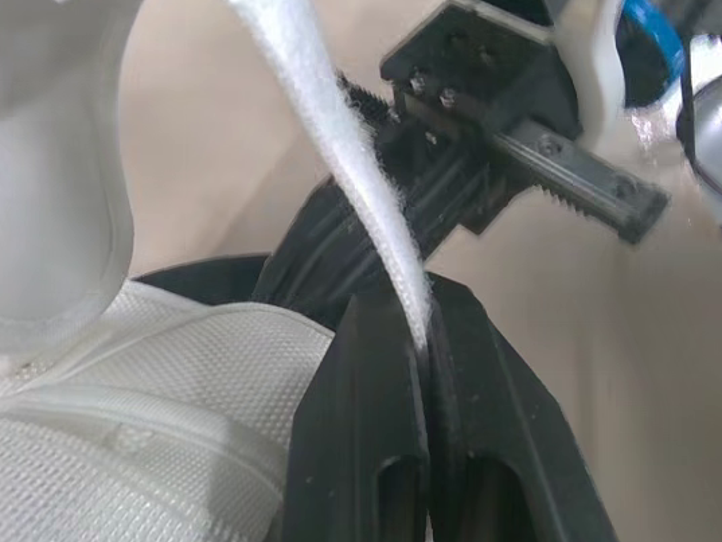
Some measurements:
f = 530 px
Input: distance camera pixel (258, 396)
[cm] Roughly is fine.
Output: 9 centimetres
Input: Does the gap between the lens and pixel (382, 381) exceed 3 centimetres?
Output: yes
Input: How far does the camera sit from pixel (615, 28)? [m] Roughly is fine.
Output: 0.13 metres
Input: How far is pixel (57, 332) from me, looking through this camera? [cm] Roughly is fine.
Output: 10 centimetres
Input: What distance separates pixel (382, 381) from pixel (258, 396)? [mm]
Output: 34 millimetres
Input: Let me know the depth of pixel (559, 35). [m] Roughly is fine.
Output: 0.13 metres
